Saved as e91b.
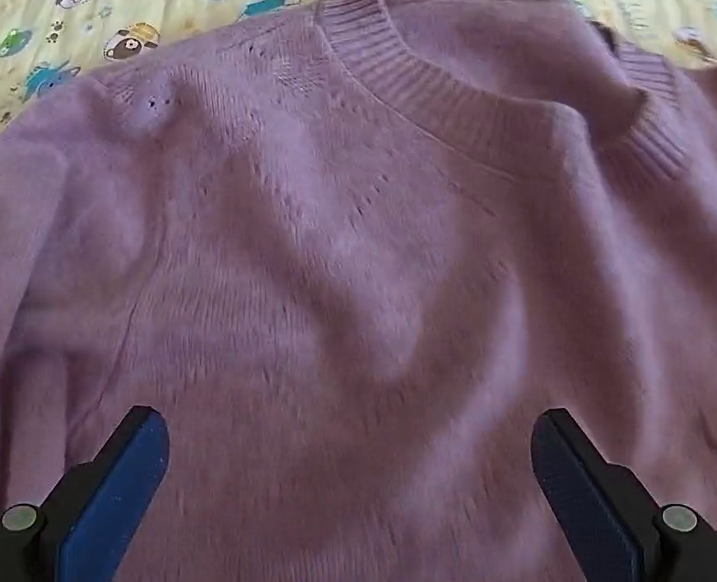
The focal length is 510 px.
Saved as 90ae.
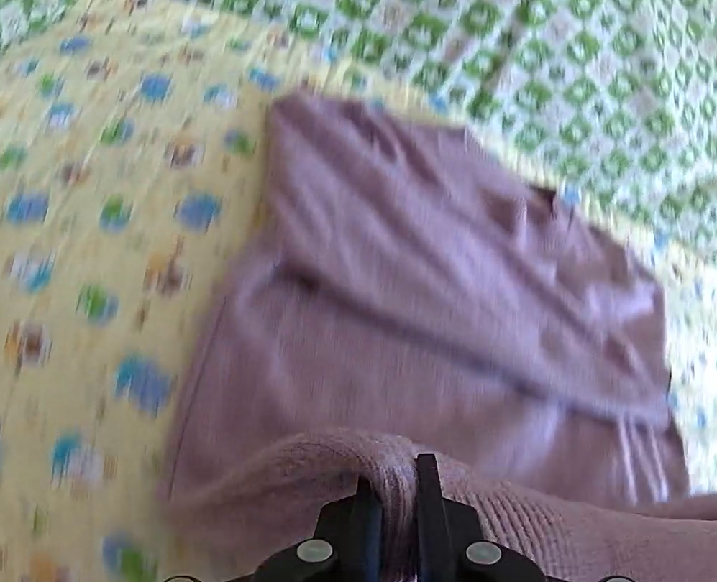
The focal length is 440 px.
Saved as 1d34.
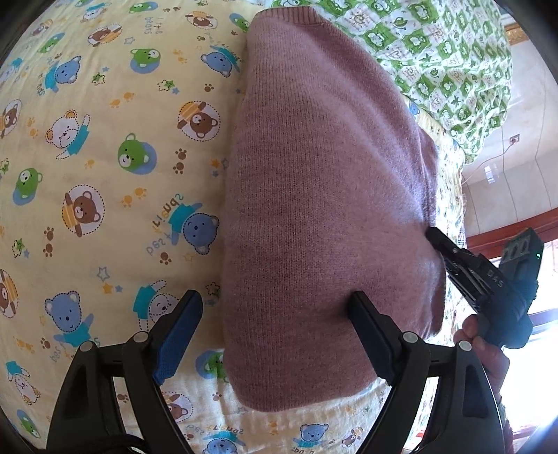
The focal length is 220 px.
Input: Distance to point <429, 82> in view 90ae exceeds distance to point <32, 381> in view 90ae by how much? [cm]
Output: ~30.5 centimetres
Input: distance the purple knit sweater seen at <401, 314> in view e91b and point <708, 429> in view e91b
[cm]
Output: ~11.3 centimetres
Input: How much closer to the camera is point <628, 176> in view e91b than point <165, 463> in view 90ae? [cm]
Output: 4.5 centimetres
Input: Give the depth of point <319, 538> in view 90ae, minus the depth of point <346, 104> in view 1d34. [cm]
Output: -5.2 centimetres
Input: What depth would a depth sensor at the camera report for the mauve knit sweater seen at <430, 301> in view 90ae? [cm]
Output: ~33.5 centimetres
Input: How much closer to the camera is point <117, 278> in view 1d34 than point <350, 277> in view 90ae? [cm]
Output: 21.6 centimetres
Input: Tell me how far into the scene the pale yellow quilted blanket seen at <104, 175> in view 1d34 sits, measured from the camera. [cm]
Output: ~9.5 centimetres
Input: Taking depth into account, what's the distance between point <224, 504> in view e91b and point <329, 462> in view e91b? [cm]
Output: ~3.6 centimetres
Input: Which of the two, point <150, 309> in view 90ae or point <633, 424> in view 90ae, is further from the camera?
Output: point <633, 424> in view 90ae
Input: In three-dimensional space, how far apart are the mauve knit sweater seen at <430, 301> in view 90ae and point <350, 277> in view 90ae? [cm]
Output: ~6.6 centimetres
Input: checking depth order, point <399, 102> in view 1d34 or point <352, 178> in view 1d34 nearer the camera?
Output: point <352, 178> in view 1d34
